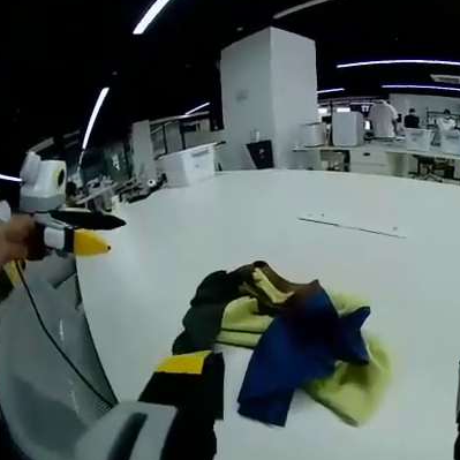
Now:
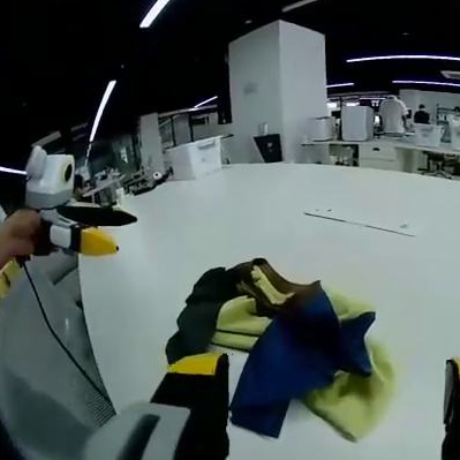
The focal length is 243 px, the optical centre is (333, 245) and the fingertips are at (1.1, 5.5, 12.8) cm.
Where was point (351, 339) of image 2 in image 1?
[349, 331]
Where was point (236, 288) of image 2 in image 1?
[239, 290]
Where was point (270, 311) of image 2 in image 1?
[272, 310]
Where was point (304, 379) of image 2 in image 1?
[306, 370]
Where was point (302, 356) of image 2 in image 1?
[304, 350]
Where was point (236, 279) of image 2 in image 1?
[239, 281]
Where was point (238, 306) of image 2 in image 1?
[241, 306]
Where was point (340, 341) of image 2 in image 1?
[339, 334]
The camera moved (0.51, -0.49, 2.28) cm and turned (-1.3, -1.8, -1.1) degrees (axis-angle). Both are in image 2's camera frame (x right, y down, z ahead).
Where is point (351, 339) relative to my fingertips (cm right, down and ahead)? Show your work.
Same point in image 1: (349, 331)
Lens distortion: small
Without the rotation = (349, 331) rotated by (1.3, 1.8, 1.1) degrees = (355, 325)
Disparity in y = 325 - 339 = -14 px
Pixels from centre = 325 - 245 = 80 px
Depth = (focal length · move down - pixels from centre · move ahead) / disparity = (243 · (-0.49) - 80 · 2.28) / (-14) = (-119.07 - 182.4) / (-14) = -301.47 / (-14) = 21.5 cm
Right of the camera ≈ 1.7 cm
Down from the camera ≈ 8.8 cm
Offset = (right, down, depth) - fingertips = (1.7, 8.8, 21.5) - (1.1, 5.5, 12.8) = (0.6, 3.3, 8.7) cm
Between the fingers? no
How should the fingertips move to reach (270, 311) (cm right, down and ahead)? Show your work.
Same point in image 1: (272, 310)
Lens distortion: small
Without the rotation = (272, 310) rotated by (1.3, 1.8, 1.1) degrees = (279, 303)
Disparity in x = 279 - 270 = 9 px, too small to triangulate
Depth by eye ≈ 29.4 cm
Right of the camera ≈ -8.0 cm
Down from the camera ≈ 8.4 cm
Offset = (right, down, depth) - fingertips = (-8.0, 8.4, 29.4) - (1.1, 5.5, 12.8) = (-9.1, 2.9, 16.6) cm
Between the fingers? no
